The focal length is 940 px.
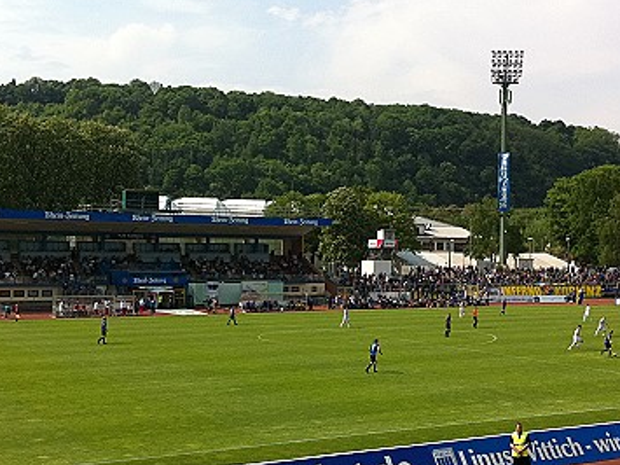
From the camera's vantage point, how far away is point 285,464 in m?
16.0

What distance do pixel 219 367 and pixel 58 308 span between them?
33183 millimetres

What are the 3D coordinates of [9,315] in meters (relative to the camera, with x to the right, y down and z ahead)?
(-20.81, 5.79, 66.76)

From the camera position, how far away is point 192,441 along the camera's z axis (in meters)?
24.6

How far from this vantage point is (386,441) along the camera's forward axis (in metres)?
23.9

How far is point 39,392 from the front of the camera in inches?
1288

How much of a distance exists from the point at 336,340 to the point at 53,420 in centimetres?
2424

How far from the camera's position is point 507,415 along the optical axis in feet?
90.7

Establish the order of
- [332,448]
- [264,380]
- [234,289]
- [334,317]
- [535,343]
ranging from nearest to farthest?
[332,448]
[264,380]
[535,343]
[334,317]
[234,289]

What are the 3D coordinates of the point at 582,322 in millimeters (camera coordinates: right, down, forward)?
(17537, 5803, 59381)

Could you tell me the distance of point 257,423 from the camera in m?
26.8

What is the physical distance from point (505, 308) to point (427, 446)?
5821 centimetres

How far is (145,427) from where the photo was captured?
26.6 meters

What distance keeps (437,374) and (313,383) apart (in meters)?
5.29

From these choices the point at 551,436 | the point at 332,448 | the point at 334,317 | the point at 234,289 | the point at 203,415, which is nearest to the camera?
the point at 551,436

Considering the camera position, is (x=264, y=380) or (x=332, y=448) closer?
(x=332, y=448)

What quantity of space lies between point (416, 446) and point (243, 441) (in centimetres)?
814

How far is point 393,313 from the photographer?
234 feet

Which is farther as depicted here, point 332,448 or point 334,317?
point 334,317

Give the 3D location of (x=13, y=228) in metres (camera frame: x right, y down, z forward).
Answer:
(-24.56, -0.34, 79.80)

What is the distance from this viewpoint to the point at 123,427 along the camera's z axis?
87.3 feet

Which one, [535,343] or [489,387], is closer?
[489,387]

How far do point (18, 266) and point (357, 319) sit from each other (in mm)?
29282
